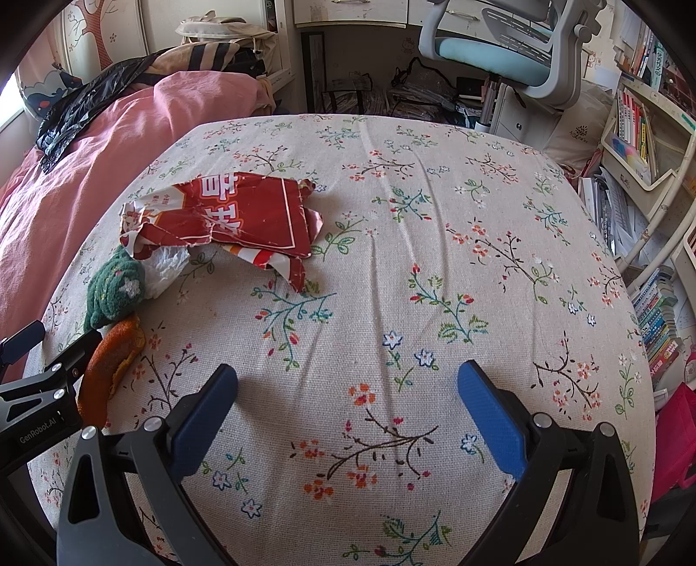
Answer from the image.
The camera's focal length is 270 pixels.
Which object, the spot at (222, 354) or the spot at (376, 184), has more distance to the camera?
the spot at (376, 184)
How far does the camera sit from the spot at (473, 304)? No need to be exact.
about 14 cm
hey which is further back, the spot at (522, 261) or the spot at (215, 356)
the spot at (522, 261)
